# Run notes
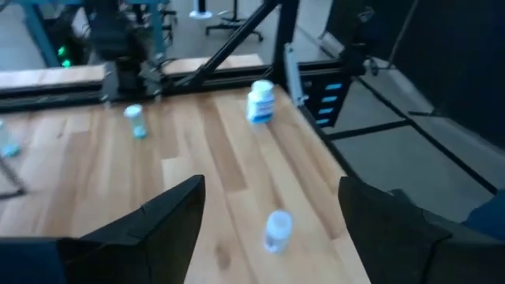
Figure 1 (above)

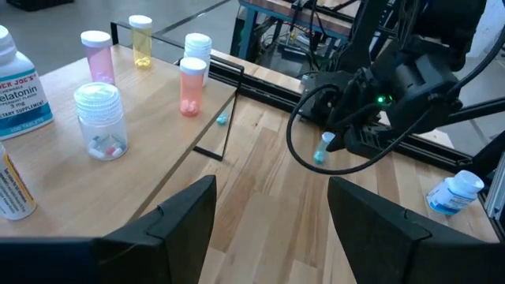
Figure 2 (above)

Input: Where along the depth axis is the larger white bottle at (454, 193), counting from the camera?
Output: 445 millimeters
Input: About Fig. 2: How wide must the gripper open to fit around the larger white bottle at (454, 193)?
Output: 57 millimeters
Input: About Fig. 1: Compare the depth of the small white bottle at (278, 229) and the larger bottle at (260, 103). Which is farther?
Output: the larger bottle
